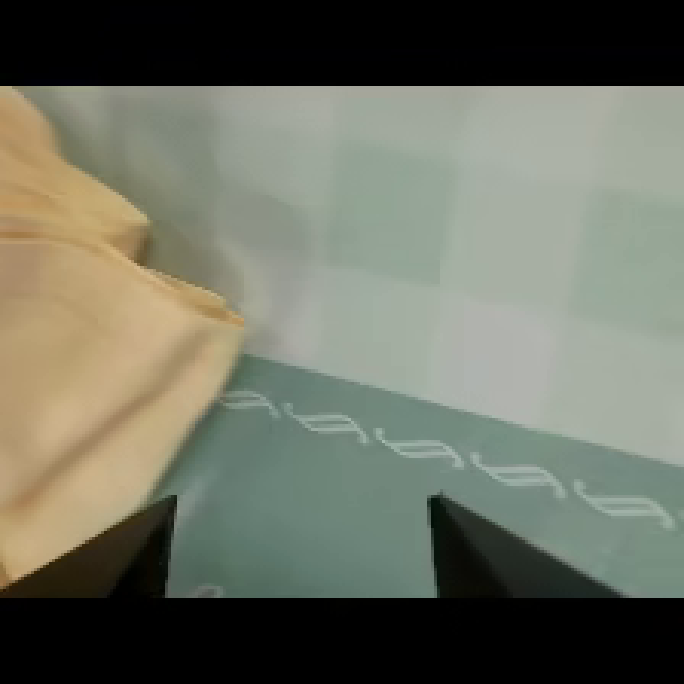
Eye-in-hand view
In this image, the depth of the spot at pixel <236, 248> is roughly 0.258 m.
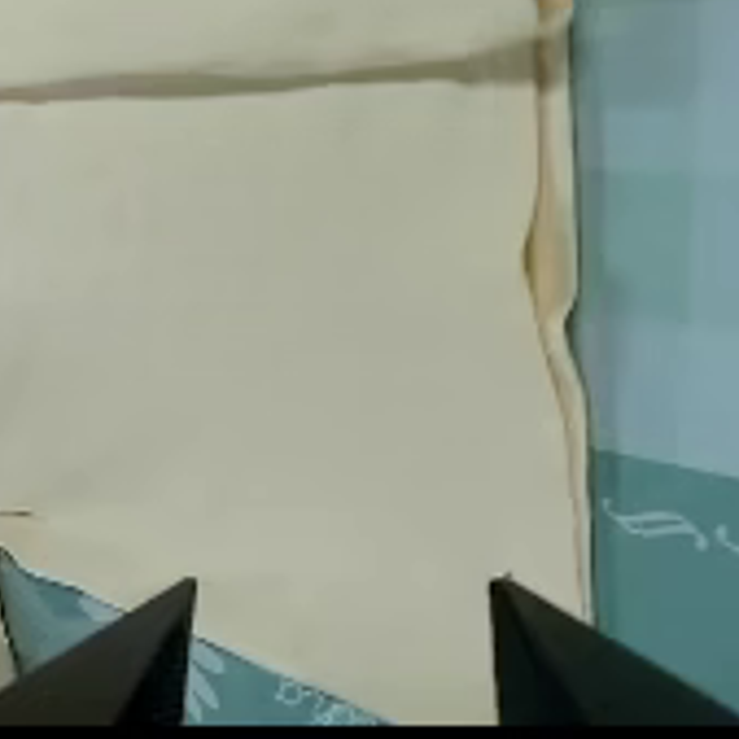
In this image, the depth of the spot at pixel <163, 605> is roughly 0.173 m.
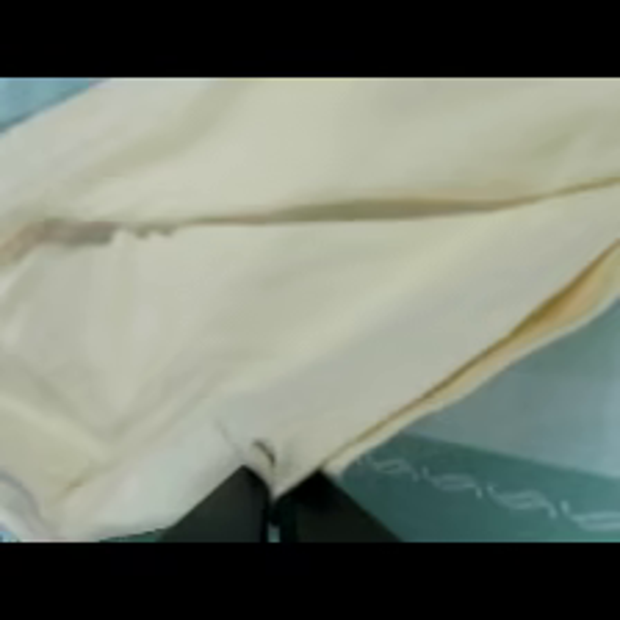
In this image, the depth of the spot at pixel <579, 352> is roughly 0.279 m.
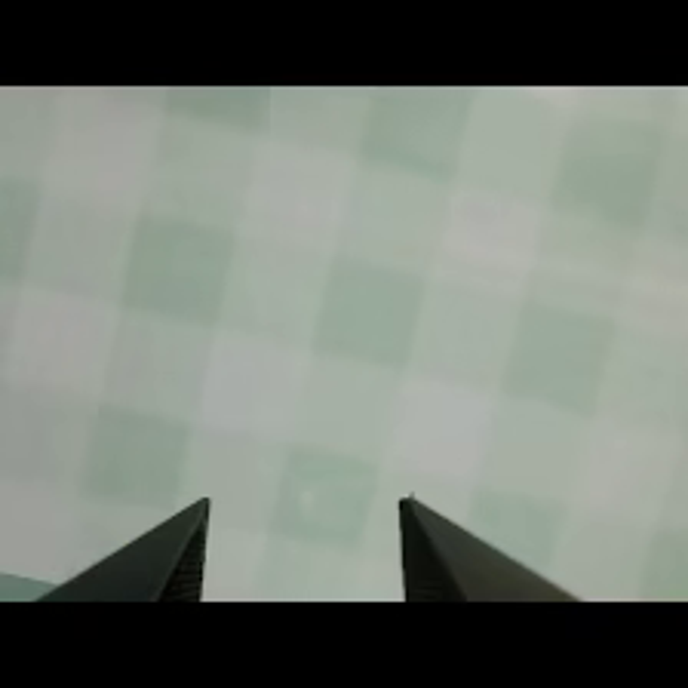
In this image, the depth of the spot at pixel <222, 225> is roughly 0.289 m.
